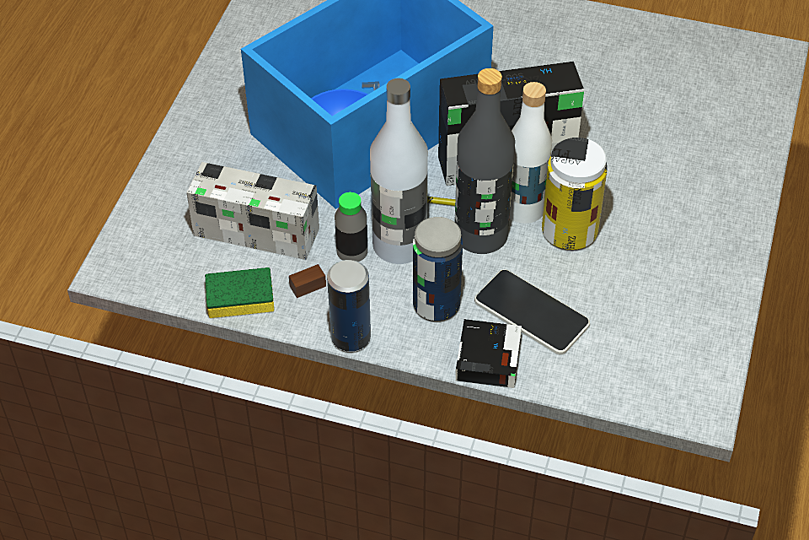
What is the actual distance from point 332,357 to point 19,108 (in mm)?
1636

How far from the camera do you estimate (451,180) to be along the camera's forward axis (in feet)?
7.113

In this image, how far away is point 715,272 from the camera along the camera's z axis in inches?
81.61

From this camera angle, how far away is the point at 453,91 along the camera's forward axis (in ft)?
6.804

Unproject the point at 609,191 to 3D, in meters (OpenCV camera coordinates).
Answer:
(0.296, -0.113, 2.168)

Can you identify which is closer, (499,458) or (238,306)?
(499,458)

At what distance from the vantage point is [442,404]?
112.13 inches

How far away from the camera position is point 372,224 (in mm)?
2071

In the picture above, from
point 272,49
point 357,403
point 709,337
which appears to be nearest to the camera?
point 709,337

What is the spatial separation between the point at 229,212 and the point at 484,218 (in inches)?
13.73

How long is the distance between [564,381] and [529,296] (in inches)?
5.54

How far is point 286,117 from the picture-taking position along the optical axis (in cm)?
211.5

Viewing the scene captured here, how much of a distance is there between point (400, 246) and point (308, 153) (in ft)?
0.646

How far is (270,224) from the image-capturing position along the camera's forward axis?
6.724 feet

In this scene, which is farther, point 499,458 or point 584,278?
point 584,278

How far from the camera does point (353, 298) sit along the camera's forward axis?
1.896 metres

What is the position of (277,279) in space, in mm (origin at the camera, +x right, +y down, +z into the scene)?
(-174, 13, 2067)
